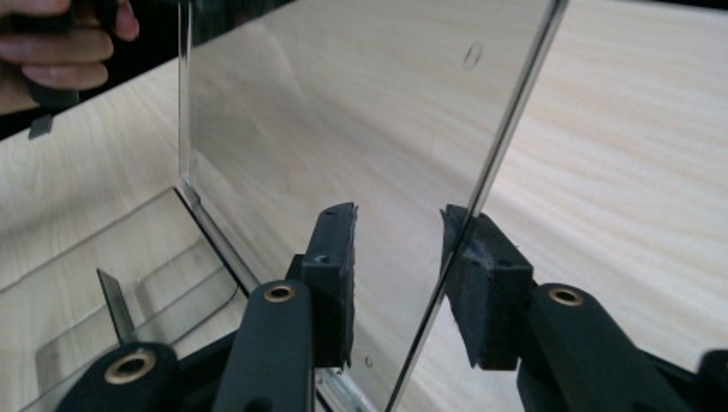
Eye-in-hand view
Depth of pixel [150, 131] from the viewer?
Around 36.6cm.
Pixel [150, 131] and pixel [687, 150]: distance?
Around 42.9cm.
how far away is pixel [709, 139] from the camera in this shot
Around 22.0cm.
